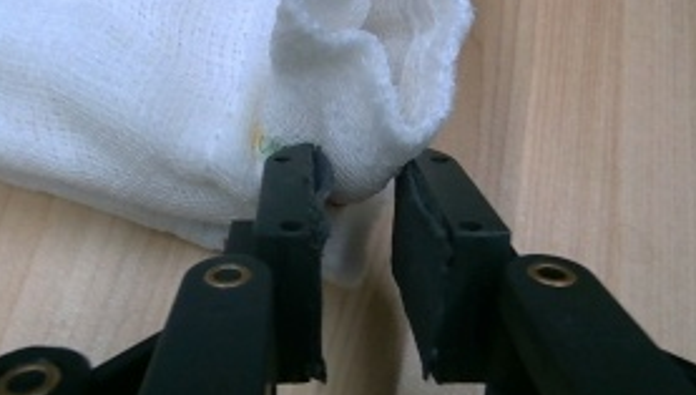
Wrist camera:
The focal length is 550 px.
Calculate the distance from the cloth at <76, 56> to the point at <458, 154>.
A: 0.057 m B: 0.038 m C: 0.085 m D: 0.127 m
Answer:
C
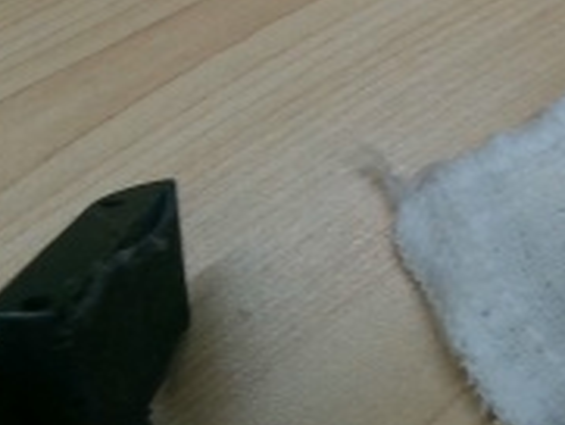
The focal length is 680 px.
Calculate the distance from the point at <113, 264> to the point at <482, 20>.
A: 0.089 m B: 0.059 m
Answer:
A
